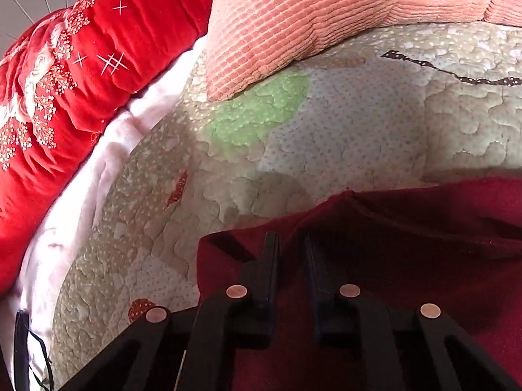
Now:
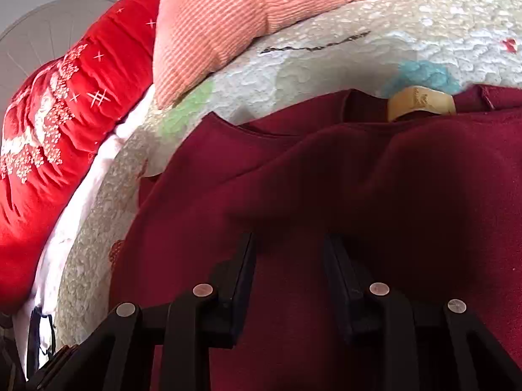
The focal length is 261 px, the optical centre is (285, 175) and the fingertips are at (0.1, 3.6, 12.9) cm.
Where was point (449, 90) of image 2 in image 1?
out of view
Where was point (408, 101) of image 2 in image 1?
out of view
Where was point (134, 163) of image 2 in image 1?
[162, 172]
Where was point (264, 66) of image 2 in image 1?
[397, 80]
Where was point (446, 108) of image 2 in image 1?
out of view
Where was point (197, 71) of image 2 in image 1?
[283, 57]
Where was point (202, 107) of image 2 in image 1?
[292, 119]
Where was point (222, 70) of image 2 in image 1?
[313, 62]
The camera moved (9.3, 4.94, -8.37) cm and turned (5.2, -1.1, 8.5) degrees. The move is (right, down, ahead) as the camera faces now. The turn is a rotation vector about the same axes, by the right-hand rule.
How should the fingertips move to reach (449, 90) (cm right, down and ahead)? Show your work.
Same point in image 1: out of view, so can't triangulate
Estimated depth ≈ 14.5 cm
Right of the camera ≈ 11.1 cm
Down from the camera ≈ -5.7 cm
Offset = (right, down, depth) - fingertips = (11.1, -5.7, 14.5) - (0.1, 3.6, 12.9) = (11.0, -9.3, 1.6) cm
Would the fingertips close on that exact spot? no
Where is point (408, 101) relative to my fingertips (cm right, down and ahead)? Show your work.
Same point in image 1: out of view, so can't triangulate
Estimated depth ≈ 13.9 cm
Right of the camera ≈ 7.3 cm
Down from the camera ≈ -4.4 cm
Offset = (right, down, depth) - fingertips = (7.3, -4.4, 13.9) - (0.1, 3.6, 12.9) = (7.2, -8.0, 1.0) cm
Would the fingertips close on that exact spot? no
